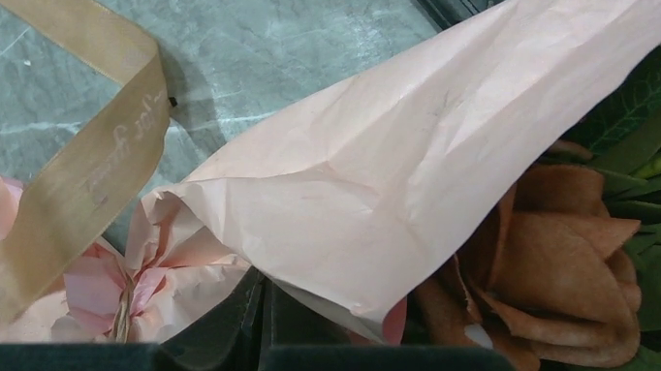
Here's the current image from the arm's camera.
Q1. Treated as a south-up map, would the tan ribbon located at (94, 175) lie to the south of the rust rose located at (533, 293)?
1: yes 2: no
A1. 1

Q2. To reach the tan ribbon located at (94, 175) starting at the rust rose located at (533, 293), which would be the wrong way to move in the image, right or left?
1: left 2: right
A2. 2

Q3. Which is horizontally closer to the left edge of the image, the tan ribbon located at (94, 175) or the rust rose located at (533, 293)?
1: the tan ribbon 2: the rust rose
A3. 1

